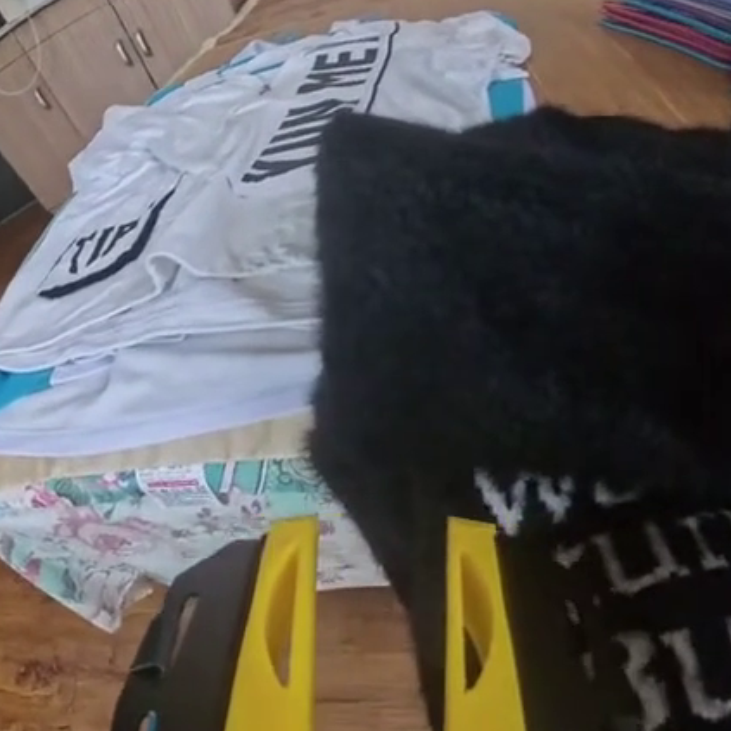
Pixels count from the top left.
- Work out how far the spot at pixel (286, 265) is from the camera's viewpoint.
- The spot at pixel (286, 265) sits about 0.358 metres away.
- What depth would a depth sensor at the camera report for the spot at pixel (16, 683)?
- Around 0.803 metres.
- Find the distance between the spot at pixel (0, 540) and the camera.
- It's about 0.413 metres away.
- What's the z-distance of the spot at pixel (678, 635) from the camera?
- The spot at pixel (678, 635) sits about 0.142 metres away.
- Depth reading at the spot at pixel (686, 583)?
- I'd say 0.159 metres.
